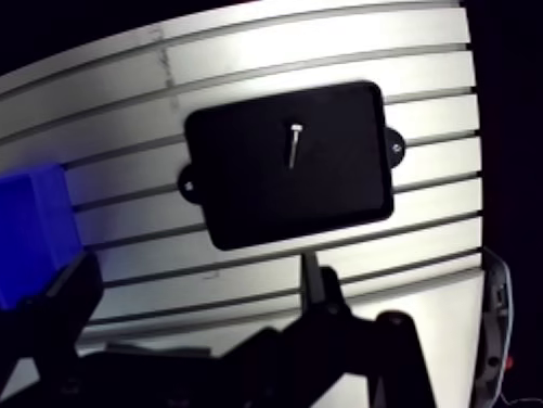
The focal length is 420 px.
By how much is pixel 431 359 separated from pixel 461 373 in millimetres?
68

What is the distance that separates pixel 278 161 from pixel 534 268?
172.9 centimetres

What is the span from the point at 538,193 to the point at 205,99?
1636 mm

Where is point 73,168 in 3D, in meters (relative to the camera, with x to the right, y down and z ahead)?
(-0.220, -0.040, 0.424)

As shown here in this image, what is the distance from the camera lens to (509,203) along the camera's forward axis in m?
1.518

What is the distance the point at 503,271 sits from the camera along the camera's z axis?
0.480m

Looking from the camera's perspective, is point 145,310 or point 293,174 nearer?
point 293,174

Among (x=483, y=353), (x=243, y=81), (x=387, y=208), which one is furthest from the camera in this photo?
(x=483, y=353)

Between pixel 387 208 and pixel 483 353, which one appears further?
pixel 483 353

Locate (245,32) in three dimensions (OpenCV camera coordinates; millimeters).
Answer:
(-26, -172, 390)

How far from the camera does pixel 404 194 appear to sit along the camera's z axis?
1.483 ft

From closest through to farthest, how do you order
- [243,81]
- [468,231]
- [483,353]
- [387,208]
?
1. [243,81]
2. [387,208]
3. [468,231]
4. [483,353]

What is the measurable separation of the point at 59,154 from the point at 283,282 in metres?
0.296

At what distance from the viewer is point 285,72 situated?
40.9 cm

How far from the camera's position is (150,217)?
44.6cm

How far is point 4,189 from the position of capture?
1.380 ft

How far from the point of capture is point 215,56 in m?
0.397

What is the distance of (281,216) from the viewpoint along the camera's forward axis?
1.462 ft

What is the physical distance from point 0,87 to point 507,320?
2.301 ft

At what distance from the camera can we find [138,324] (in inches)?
19.27

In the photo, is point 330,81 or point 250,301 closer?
point 330,81

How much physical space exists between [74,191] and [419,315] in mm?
442

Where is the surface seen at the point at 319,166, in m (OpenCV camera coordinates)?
(0.050, -0.039, 0.432)
